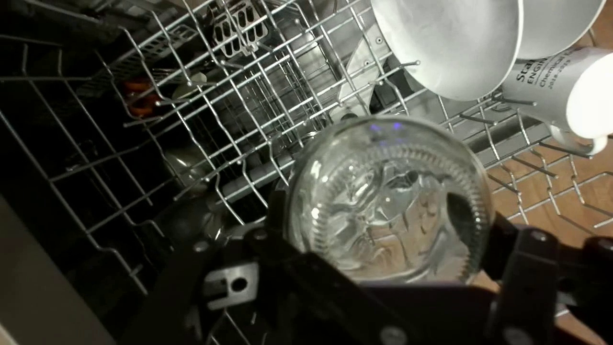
Relative to the camera, is the surface at 48,123 farther off than the surface at 439,146?
(A) No (B) Yes
B
What's the 3D distance the white mug at 541,86 to the surface at 439,146?
(A) 29.2cm (B) 42.9cm (C) 63.1cm
A
The surface at 405,147 — depth?
(A) 19.8cm (B) 13.2cm
B
Tell me the depth offset from the surface at 376,239 to the surface at 92,173.
(A) 23.1cm (B) 14.1cm
A
I'd like the distance from the camera to the surface at 448,257.
(A) 26.0cm (B) 13.6cm (C) 49.9cm
B
In terms of depth, which comes first from the camera: the white mug at 541,86 or the surface at 286,155?
(A) the white mug at 541,86 (B) the surface at 286,155
A
need distance the surface at 48,123 to the surface at 92,173
(A) 1.4cm (B) 13.8cm (C) 6.4cm (D) 2.9cm
C
